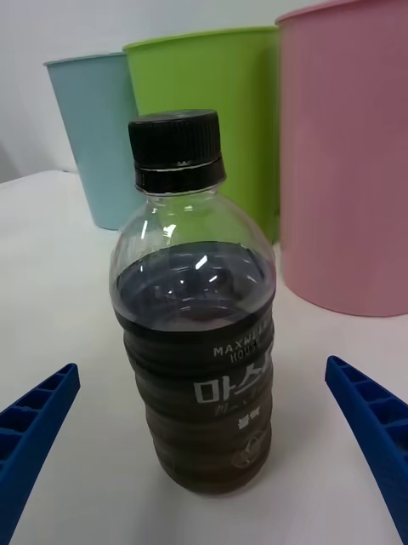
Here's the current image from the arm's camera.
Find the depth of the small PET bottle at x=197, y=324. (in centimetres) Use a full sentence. The camera sees the small PET bottle at x=197, y=324 at a depth of 11.4 centimetres.
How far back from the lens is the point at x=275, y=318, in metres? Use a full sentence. From the viewpoint of this photo, the point at x=275, y=318 is 0.300 metres away.
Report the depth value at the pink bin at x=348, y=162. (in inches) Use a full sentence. The depth of the pink bin at x=348, y=162 is 9.2 inches.
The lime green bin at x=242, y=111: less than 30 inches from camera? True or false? true
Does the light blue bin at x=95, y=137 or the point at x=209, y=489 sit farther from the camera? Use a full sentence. In terms of distance to the camera, between the light blue bin at x=95, y=137 and the point at x=209, y=489 the larger belongs to the light blue bin at x=95, y=137.
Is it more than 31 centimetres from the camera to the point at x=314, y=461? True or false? false
